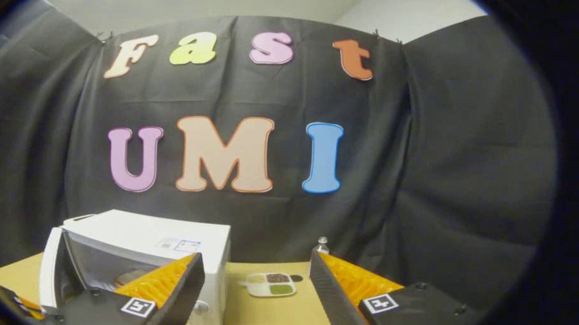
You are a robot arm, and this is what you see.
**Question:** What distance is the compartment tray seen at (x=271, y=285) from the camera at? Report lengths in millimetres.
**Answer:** 583 millimeters

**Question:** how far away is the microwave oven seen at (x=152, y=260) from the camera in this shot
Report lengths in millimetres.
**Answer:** 282 millimeters

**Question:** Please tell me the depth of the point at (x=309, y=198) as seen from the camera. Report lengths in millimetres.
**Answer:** 804 millimeters

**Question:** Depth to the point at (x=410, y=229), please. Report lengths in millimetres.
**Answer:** 742 millimeters

